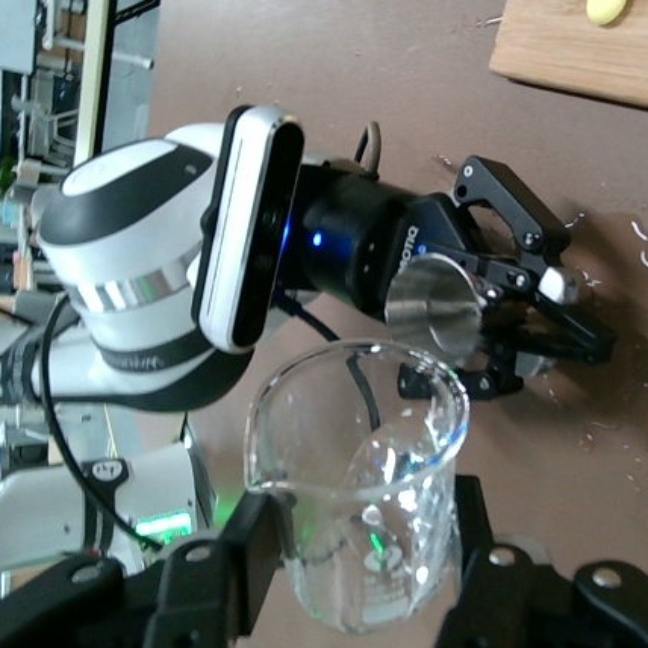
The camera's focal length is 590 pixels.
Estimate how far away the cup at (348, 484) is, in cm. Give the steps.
Actual size: about 4.9 cm
Edges: (247, 477), (453, 493)
Apparent size = sqrt((453 - 247)^2 + (493 - 477)^2) = 207 px
Distance from the camera = focal length * actual size / apparent size = 590 * 4.9 / 207 = 14.0 cm
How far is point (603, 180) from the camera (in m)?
0.309
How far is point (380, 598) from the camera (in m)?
0.141
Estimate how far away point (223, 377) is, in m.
0.314
